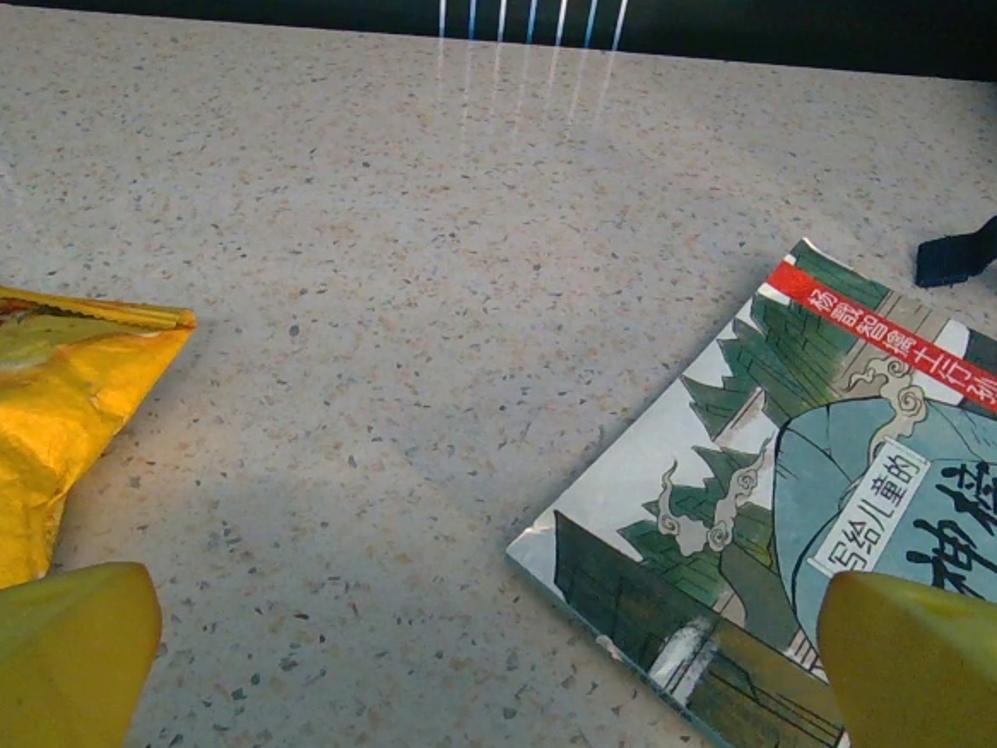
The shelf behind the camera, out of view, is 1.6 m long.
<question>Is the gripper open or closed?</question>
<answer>Open</answer>
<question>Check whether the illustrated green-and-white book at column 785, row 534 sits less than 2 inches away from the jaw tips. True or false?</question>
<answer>false</answer>
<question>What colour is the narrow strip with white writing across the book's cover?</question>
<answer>Red</answer>
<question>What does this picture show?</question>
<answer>A speckled light surface holds an illustrated book with Chinese text on the right and a shiny yellow packet on the left, with two yellow gripper fingers at the bottom edge.</answer>
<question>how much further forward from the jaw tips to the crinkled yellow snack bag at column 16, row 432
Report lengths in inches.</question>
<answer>2.4</answer>
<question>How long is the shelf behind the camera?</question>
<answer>1.6 m</answer>
